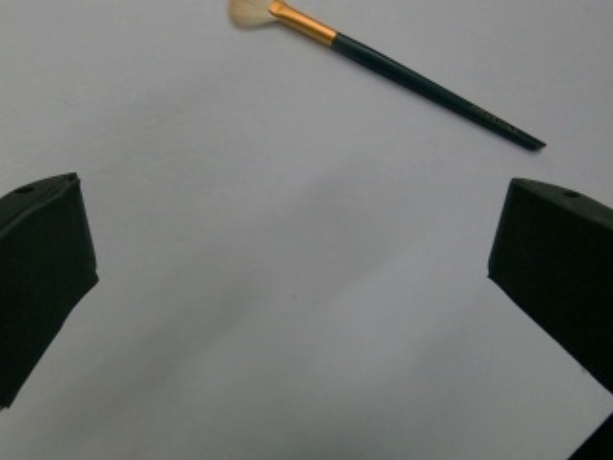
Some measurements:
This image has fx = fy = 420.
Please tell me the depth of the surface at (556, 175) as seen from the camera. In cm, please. 19.9 cm
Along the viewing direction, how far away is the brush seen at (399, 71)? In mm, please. 200 mm
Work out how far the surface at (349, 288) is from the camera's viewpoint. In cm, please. 16.4 cm
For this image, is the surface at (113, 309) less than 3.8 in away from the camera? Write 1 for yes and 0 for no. 0
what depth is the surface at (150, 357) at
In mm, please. 142 mm
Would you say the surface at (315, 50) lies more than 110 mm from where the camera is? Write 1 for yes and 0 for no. 1
